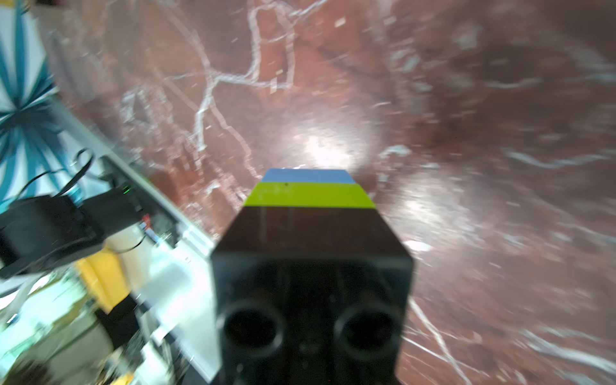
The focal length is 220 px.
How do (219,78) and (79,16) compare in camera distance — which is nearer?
(219,78)

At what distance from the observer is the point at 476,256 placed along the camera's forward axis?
13.0 cm

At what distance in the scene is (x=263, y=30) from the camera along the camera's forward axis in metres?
0.146

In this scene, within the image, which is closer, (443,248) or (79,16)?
(443,248)

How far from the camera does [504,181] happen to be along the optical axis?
0.110 meters

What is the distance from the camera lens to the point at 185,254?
367 millimetres

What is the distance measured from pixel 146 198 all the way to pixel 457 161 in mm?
412

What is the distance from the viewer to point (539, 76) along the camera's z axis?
0.090m

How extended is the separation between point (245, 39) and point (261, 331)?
17.4 centimetres

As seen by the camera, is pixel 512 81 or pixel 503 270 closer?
pixel 512 81

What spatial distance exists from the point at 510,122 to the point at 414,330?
158mm

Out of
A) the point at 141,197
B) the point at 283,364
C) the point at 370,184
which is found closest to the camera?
the point at 283,364

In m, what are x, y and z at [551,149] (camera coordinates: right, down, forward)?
(0.112, -0.017, 0.097)

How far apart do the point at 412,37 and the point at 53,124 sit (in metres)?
0.711

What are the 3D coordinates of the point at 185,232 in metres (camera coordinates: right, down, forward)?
(-0.185, 0.063, 0.338)

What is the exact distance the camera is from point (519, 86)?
9.4 cm

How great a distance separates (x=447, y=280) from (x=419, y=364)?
0.096m

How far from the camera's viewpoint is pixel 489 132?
0.346 feet

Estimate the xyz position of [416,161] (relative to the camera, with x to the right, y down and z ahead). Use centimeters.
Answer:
(6.7, -1.5, 12.8)

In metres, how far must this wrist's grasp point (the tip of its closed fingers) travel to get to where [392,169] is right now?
0.093

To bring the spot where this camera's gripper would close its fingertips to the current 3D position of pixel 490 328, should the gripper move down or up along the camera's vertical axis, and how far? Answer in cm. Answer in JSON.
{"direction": "down", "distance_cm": 3.6}

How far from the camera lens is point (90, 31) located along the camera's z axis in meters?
0.262

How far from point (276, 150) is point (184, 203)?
0.198 m

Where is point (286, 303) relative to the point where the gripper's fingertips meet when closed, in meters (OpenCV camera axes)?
(-0.004, -0.031, -0.056)

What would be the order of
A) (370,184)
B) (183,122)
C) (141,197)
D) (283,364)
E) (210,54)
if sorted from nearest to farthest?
1. (283,364)
2. (370,184)
3. (210,54)
4. (183,122)
5. (141,197)

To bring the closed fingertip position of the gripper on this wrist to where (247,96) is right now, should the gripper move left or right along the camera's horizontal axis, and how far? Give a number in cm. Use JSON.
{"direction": "left", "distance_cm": 4.6}

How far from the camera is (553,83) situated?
0.089 metres
